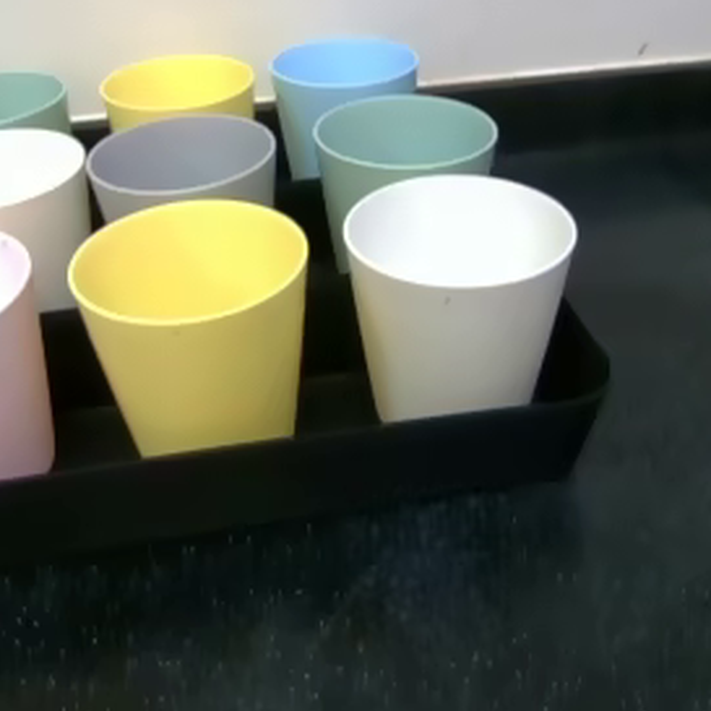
- Would nudging the yellow cup at 186,272 leftward in the camera's view give it more room from the white cup at 459,240?
= yes
- Ignoring the half of the frame that the yellow cup at 186,272 is missing from, which half remains to look at, right or left?
= left
- Suppose you trimmed away the right half of the picture. Would most of the black tray at 113,501 remain?
= yes
